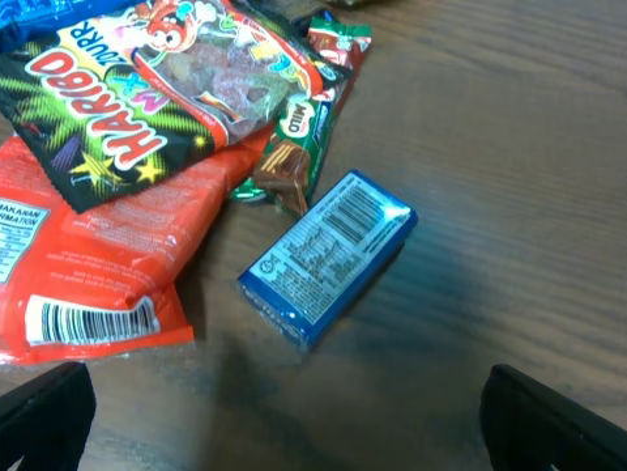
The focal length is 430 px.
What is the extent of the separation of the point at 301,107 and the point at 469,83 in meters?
0.119

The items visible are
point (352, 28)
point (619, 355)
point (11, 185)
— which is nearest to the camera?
point (11, 185)

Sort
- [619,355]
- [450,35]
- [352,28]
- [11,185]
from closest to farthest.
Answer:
[11,185]
[619,355]
[352,28]
[450,35]

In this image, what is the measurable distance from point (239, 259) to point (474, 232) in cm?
11.6

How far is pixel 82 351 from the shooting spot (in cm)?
14.0

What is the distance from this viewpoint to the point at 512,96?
264 mm

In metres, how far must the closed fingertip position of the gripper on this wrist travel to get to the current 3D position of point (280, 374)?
0.082

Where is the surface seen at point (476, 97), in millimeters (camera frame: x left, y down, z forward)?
(-97, -83, 260)

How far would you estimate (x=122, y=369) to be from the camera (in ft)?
0.552

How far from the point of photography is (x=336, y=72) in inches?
8.78

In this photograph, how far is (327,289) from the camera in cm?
16.9

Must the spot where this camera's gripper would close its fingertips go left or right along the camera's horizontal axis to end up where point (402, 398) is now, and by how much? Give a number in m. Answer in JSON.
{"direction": "right", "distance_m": 0.044}

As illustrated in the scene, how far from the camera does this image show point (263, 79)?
20.8 cm

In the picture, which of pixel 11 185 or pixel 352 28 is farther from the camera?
pixel 352 28

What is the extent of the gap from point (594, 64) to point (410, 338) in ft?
0.753

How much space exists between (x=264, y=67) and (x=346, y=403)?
0.160m

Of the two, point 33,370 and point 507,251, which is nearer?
point 33,370

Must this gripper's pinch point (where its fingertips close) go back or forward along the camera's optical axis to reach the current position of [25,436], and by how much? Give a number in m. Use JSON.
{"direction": "back", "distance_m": 0.025}

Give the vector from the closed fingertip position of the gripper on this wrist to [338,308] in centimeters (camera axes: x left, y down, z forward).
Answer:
(-1.7, -0.5, 7.3)

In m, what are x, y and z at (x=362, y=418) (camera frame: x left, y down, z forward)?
(-0.019, 0.072, 0.169)

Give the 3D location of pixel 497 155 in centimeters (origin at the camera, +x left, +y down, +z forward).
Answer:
(-10.0, -4.4, 24.0)

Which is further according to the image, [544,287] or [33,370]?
[544,287]

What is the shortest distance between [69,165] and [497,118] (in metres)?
0.226

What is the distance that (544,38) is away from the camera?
293 millimetres

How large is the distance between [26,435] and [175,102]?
158mm

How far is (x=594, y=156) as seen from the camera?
0.245 metres

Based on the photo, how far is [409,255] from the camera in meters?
0.205
